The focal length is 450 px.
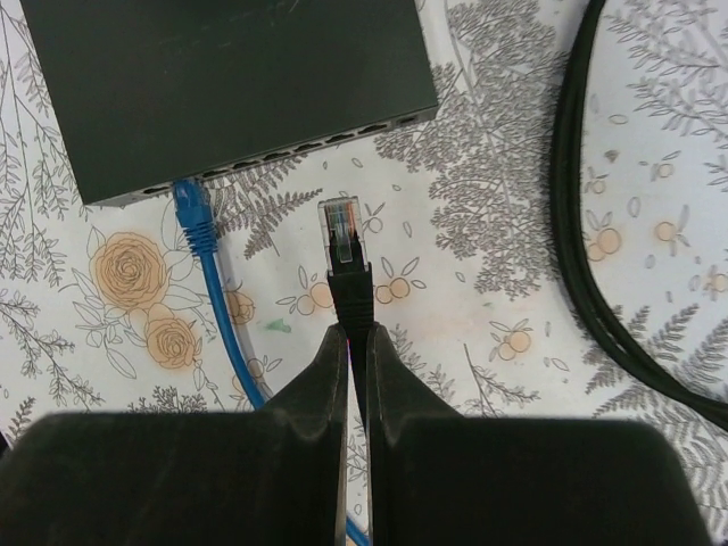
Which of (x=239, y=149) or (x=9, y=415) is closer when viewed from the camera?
(x=239, y=149)

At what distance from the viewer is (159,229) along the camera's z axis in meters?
0.218

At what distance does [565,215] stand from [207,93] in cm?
15.9

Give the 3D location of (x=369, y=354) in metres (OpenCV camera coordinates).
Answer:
(0.001, 0.019, 0.114)

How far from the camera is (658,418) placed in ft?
0.679

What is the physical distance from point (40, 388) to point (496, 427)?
277 millimetres

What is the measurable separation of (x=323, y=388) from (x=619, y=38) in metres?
0.196

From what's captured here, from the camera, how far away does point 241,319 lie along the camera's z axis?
0.723ft

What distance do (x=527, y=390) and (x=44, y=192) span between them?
25.7 centimetres

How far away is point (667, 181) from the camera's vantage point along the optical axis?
0.634 ft

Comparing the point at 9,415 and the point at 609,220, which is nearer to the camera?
the point at 609,220

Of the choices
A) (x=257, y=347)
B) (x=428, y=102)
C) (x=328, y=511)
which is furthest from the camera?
(x=257, y=347)

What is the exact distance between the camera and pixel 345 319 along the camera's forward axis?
0.454 feet

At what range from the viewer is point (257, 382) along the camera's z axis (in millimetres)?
224

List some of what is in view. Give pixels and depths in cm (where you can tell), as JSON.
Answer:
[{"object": "blue cable", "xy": [195, 216]}, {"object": "plug", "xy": [342, 232], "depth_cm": 13.0}, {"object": "switch", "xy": [228, 81], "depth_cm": 18.1}]

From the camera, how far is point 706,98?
18.8 cm

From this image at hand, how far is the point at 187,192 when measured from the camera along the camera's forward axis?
0.198 meters

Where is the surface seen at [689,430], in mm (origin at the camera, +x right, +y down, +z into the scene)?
(152, 71, 206)
